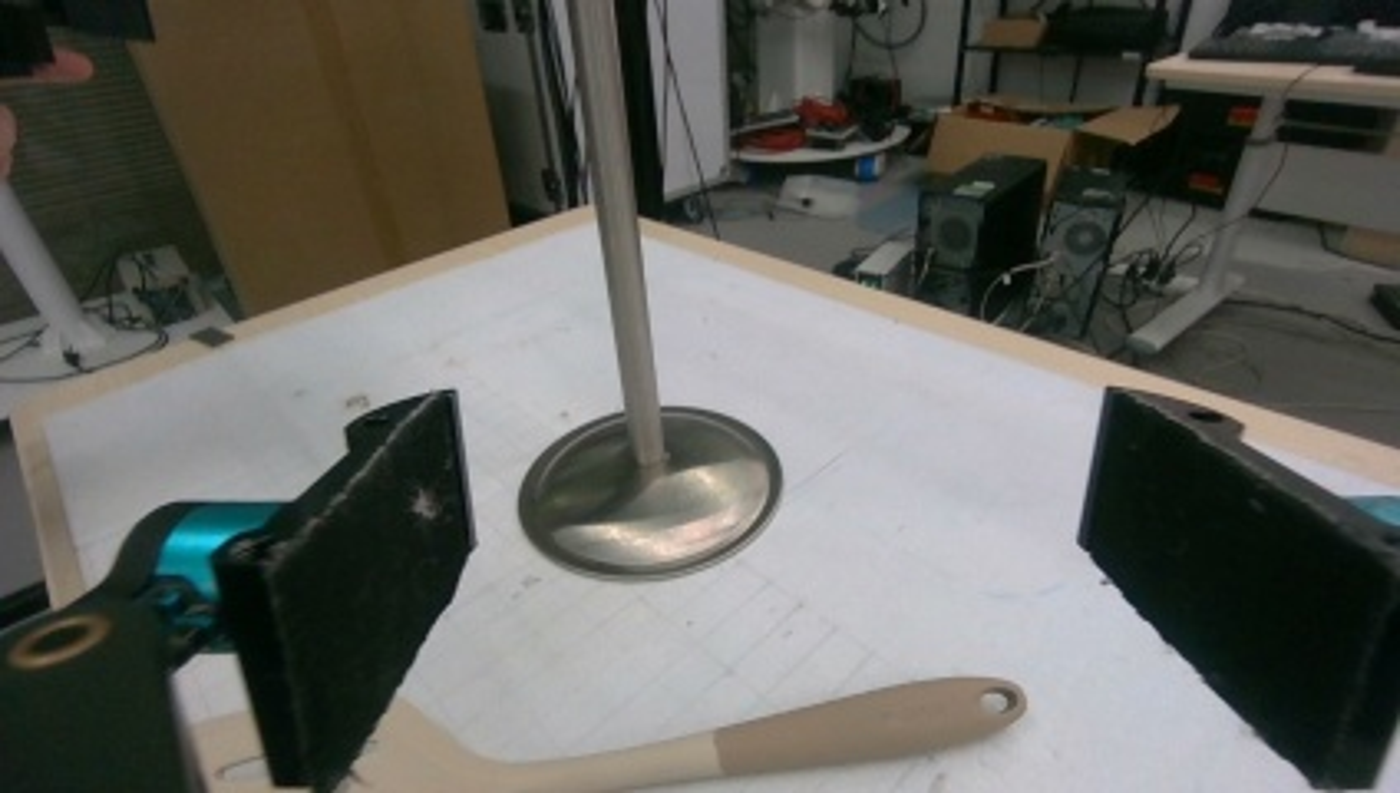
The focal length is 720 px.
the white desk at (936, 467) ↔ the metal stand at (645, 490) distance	6.5 in
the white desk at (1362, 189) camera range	58.5 in
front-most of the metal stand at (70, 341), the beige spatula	the beige spatula
